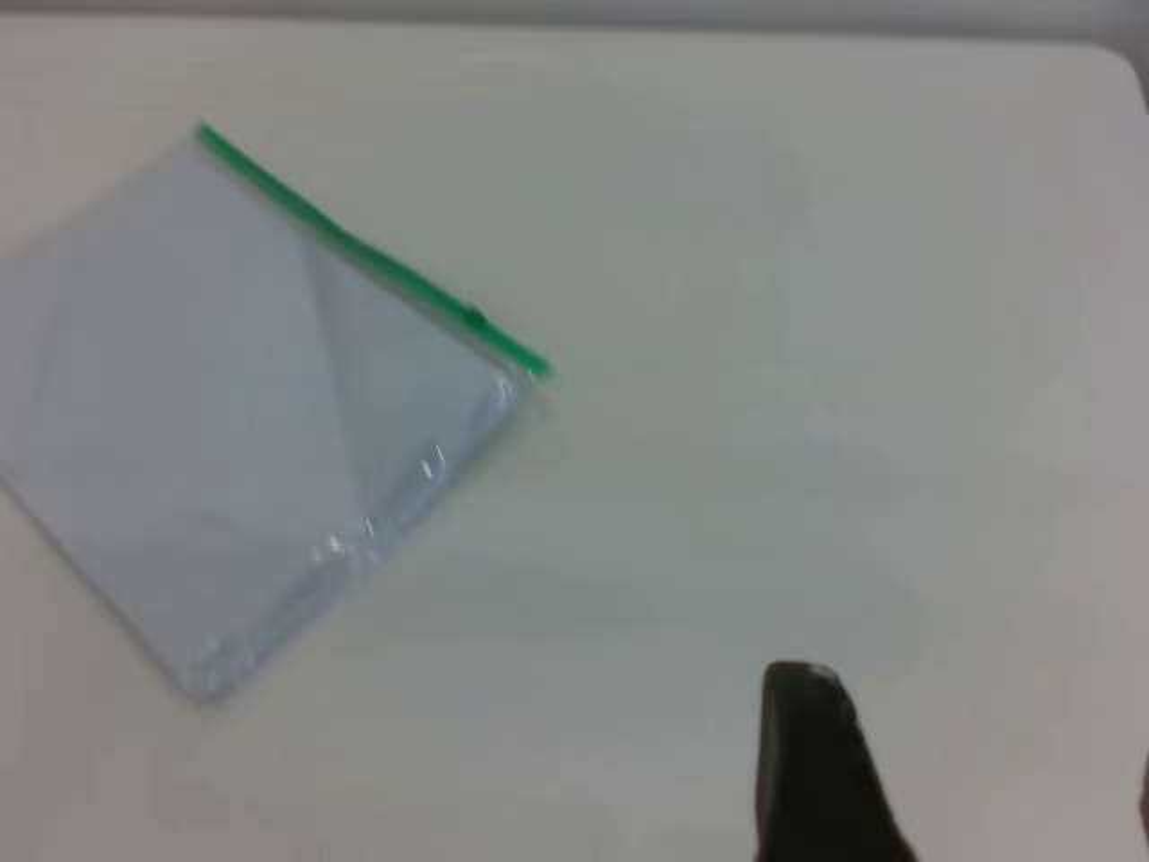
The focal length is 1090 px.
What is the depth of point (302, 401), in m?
0.588
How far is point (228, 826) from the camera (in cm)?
47.9
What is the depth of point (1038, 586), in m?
0.517
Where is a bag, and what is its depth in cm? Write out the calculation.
Pixel: (252, 413)
Edge pixels: (50, 537), (374, 250)
Size in the image = √((374 − 50)² + (537 − 250)²) = 433 px
True size ≈ 23.1 cm
Depth = focal length × true size / size in the image = 1090 × 23.1 / 433 = 58.2 cm
